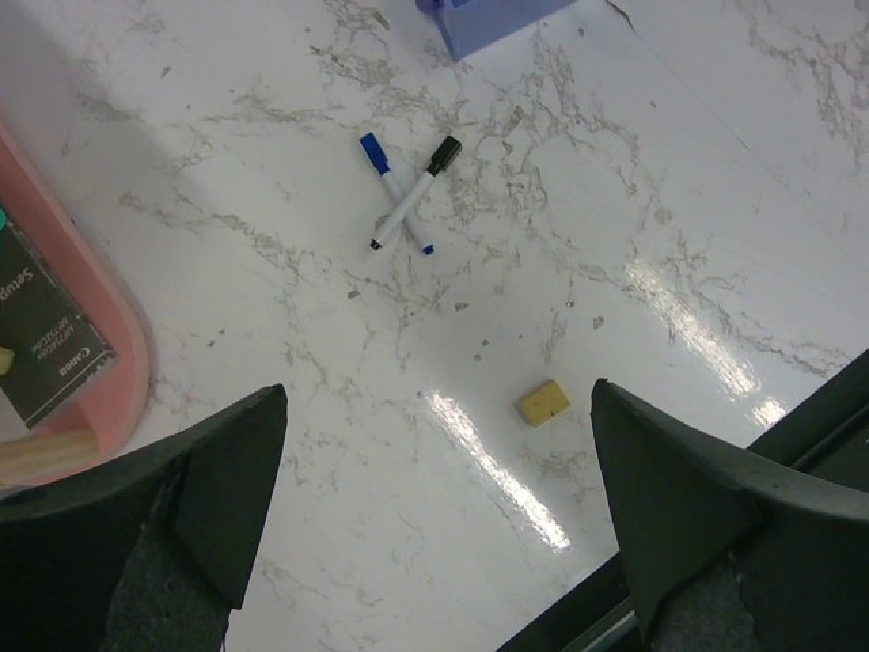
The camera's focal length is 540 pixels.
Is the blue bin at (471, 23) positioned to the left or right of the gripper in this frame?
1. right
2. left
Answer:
1
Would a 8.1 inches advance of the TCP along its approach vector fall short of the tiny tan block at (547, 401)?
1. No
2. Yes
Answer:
1
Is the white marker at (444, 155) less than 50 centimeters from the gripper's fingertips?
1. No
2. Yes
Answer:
2
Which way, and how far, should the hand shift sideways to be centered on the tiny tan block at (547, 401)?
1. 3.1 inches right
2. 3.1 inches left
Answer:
1
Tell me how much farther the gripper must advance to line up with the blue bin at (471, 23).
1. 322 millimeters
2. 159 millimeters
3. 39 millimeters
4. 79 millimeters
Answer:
1
